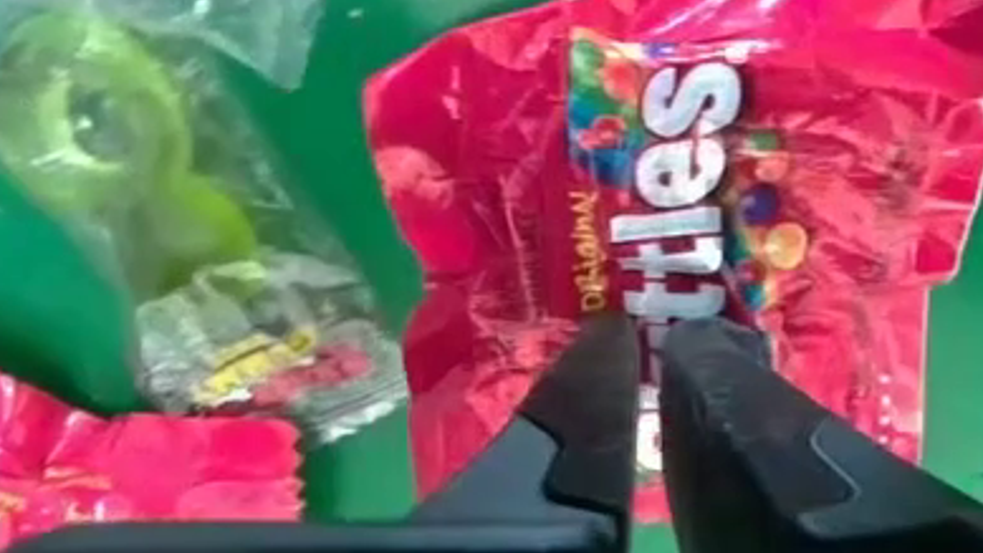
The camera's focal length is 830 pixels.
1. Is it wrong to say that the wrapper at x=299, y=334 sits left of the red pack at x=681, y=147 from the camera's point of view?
No.
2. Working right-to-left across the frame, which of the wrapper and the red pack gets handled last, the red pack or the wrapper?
The wrapper.
